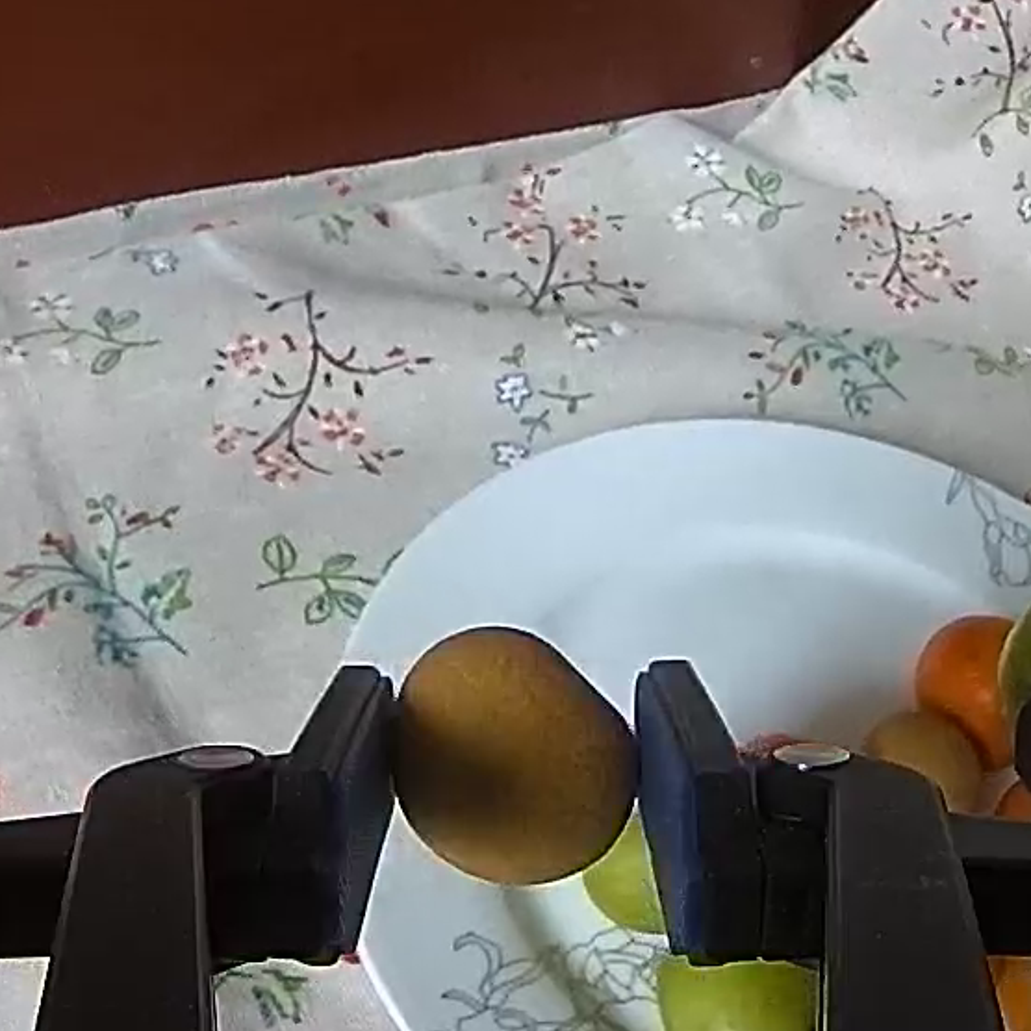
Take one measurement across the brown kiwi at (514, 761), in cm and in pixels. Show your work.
Physical span: about 2.9 cm
Edges: (514, 629), (514, 887)
Apparent span = 887 - 629 = 258 px
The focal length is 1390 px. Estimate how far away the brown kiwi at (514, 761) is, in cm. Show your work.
Distance = focal length * physical span / apparent span = 1390 * 2.9 / 258 = 15.6 cm
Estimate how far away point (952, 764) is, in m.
0.255
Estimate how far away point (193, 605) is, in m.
0.286
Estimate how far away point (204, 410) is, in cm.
32.5
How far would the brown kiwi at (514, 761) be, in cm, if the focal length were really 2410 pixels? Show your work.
Distance = focal length * physical span / apparent span = 2410 * 2.9 / 258 = 27.1 cm
